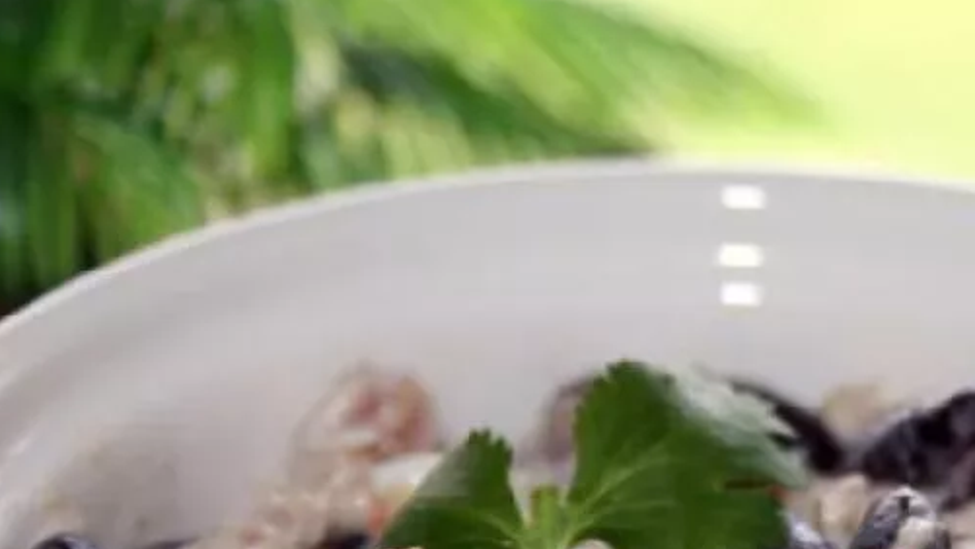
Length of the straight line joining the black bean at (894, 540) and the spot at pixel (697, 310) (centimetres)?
Around 4.6 centimetres.
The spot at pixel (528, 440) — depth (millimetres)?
Around 250 millimetres.
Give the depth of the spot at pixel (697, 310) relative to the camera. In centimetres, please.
Around 25.4 centimetres.
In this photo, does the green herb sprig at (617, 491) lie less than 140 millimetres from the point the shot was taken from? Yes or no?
No.
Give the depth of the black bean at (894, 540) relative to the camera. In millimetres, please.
Around 214 millimetres.
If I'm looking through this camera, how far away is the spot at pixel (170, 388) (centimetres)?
Around 23.9 centimetres.
